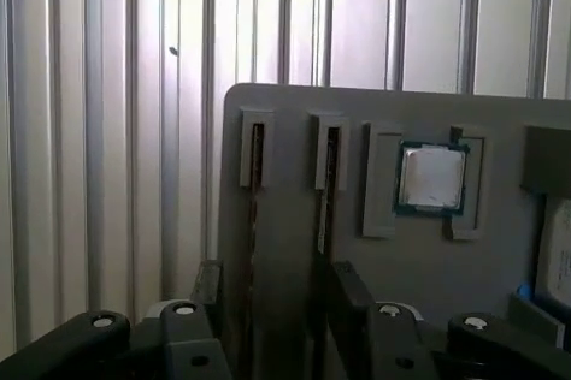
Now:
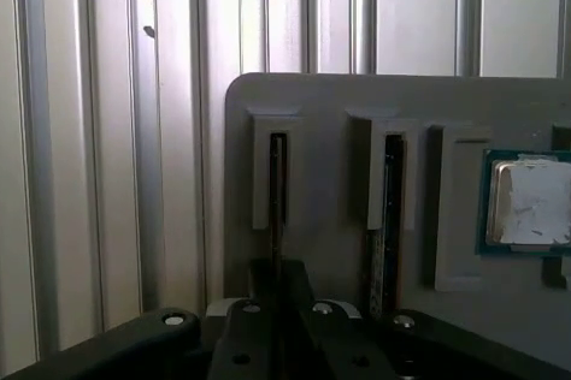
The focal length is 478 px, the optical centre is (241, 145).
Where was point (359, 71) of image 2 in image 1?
[318, 84]
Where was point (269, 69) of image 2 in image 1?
[255, 80]
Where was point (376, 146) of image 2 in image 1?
[322, 134]
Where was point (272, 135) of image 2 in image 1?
[254, 125]
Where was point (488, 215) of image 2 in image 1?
[400, 185]
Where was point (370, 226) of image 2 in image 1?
[317, 187]
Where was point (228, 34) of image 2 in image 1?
[228, 55]
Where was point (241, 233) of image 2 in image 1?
[232, 193]
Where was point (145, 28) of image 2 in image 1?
[170, 48]
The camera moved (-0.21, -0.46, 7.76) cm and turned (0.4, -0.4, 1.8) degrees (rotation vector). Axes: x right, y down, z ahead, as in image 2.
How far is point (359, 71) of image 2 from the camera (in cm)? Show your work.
Match in image 1: (318, 84)
Lens distortion: small
Corrected for the turn = (318, 84) rotated by (-0.4, 0.4, -1.8) degrees = (319, 85)
Parallax in x = 319 - 359 = -40 px
Pixels from centre = 319 - 241 = 78 px
Depth = (focal length * move right - pixels from centre * move ahead) / parallax = (478 * (-0.21) - 78 * 7.76) / (-40) = (-100.38 - 605.28) / (-40) = -705.66 / (-40) = 17.6 cm
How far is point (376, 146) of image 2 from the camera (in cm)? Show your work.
Match in image 1: (322, 134)
Lens distortion: small
Corrected for the turn = (322, 134) rotated by (-0.4, 0.4, -1.8) degrees = (325, 135)
Parallax in x = 325 - 376 = -51 px
Pixels from centre = 325 - 241 = 84 px
Depth = (focal length * move right - pixels from centre * move ahead) / parallax = (478 * (-0.21) - 84 * 7.76) / (-51) = (-100.38 - 651.84) / (-51) = -752.22 / (-51) = 14.7 cm
